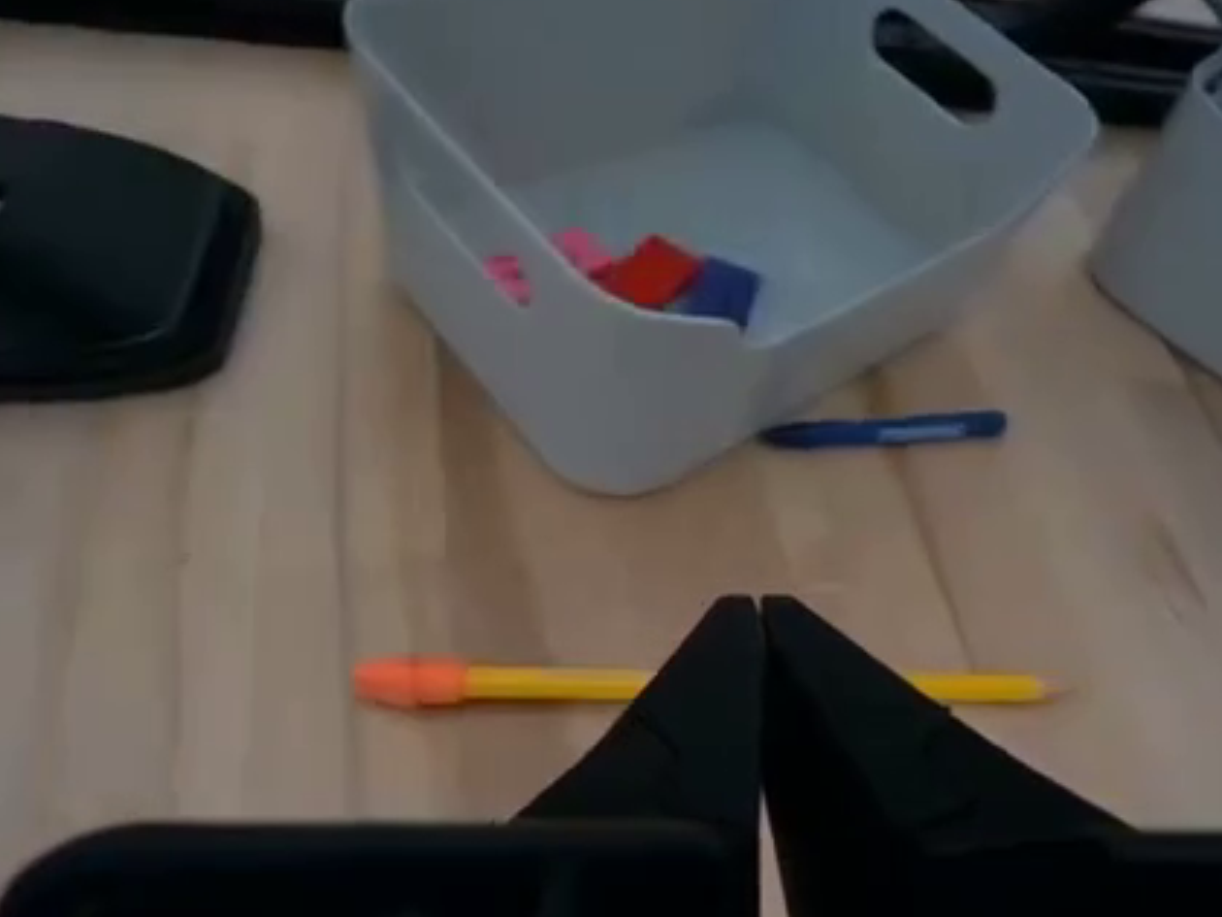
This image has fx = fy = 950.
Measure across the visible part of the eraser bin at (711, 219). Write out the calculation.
True size ≈ 22.4 cm
Edges: (390, 261), (1095, 122)
Apparent size = √((1095 - 390)² + (261 - 122)²) = 719 px
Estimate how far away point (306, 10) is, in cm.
34.7
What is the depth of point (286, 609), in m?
0.228
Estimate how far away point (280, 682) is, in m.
0.217
